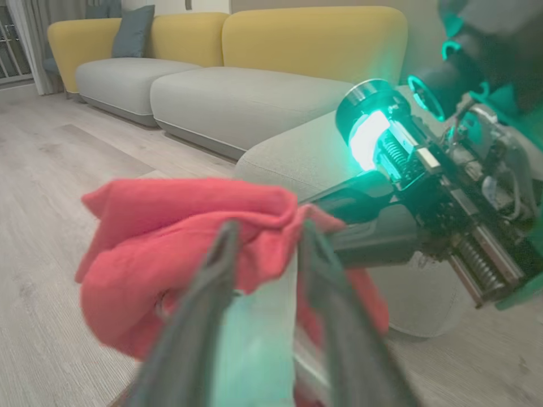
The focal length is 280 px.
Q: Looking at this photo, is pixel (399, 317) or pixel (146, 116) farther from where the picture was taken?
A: Pixel (146, 116)
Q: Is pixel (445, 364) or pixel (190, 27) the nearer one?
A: Pixel (445, 364)
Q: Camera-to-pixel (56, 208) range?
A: Roughly 1.13 m
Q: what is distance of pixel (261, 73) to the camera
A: Roughly 1.54 m
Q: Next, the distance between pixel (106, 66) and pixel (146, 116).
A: Roughly 0.65 m
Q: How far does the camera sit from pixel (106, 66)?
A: Roughly 2.02 m
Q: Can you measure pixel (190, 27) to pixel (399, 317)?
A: Roughly 2.34 m
